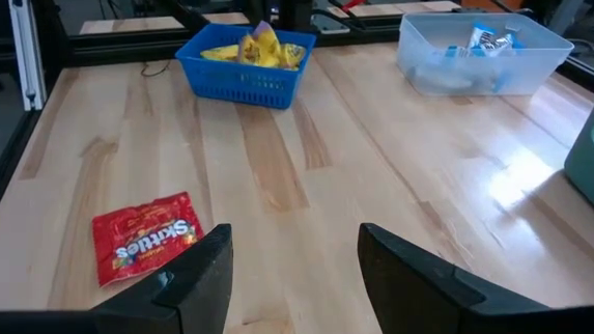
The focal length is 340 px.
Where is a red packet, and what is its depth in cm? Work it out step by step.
Position in the image: (144, 233)
Endpoints: (95, 252), (197, 221)
Span in the image = √((197 - 95)² + (252 - 221)²) = 107 px
True span ≈ 8.2 cm
Distance = focal length · true span / span in the image = 340 · 8.2 / 107 = 26.1 cm
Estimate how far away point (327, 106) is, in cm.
42.7
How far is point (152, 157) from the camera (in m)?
0.349
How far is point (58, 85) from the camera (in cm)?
45.3
